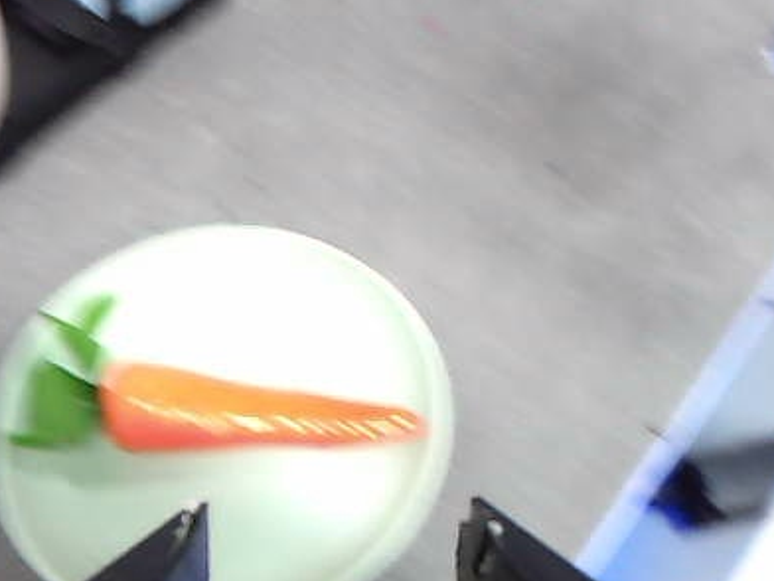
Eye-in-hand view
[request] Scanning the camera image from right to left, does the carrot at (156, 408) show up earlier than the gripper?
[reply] no
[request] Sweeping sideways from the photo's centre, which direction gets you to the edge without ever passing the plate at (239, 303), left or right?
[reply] right
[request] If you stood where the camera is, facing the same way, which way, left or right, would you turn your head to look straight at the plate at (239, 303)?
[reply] left
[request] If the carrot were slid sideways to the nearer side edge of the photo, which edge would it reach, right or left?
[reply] left
